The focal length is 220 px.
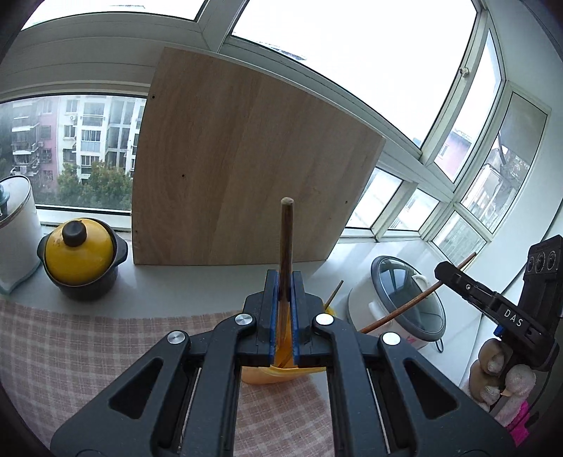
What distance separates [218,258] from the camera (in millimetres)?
475

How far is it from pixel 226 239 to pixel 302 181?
206mm

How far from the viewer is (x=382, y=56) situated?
0.443m

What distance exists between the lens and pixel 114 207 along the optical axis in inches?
16.41

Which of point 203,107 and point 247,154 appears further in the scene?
point 247,154

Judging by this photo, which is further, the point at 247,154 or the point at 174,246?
the point at 174,246

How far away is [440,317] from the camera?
1.331 feet

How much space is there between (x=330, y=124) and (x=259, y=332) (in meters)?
0.432

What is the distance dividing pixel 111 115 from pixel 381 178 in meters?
0.890

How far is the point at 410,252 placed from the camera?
3.594 feet

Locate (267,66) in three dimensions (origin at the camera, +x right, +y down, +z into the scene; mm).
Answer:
(-28, -307, 345)

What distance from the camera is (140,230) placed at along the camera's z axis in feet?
1.139

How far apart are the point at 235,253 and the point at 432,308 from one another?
1.679 feet

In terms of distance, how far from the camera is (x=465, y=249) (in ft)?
3.821

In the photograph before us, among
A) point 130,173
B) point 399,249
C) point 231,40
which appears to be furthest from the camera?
point 399,249

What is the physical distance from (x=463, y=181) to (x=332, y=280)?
1.333m

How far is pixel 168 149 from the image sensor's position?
30.0 centimetres

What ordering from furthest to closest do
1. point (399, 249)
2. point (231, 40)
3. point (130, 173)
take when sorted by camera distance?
1. point (399, 249)
2. point (130, 173)
3. point (231, 40)

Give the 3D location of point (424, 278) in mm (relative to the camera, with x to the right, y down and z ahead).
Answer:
(342, 133, 429)

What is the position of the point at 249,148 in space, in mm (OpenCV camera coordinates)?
(-58, -133, 368)

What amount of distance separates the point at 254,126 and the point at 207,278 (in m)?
0.324

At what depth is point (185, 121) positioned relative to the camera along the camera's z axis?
0.948ft
